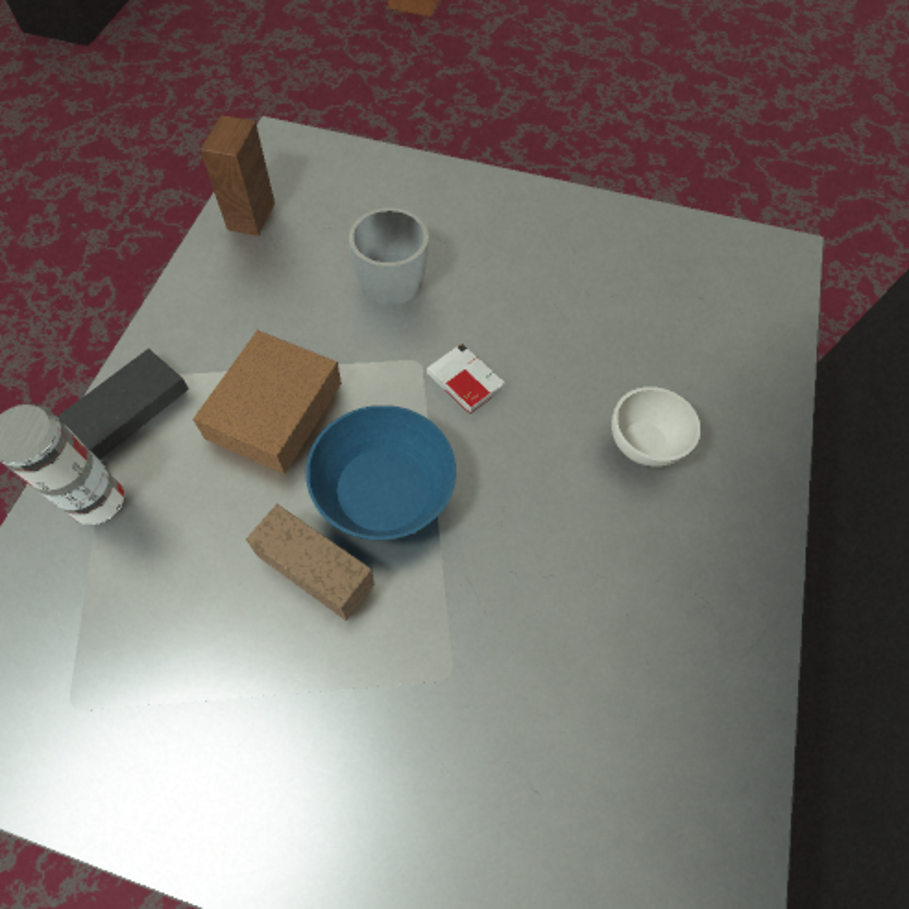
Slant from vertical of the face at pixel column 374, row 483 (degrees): 90 deg
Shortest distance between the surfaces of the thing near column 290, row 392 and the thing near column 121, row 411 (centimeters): 5 centimetres
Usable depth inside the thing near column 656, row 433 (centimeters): 3 centimetres
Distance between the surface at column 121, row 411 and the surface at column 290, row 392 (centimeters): 17 centimetres
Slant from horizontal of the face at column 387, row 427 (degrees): 62 deg
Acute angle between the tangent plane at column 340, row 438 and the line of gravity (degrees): 26 deg
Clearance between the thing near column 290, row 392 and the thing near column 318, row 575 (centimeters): 5 centimetres
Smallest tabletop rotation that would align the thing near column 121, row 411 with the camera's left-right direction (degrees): 49 deg
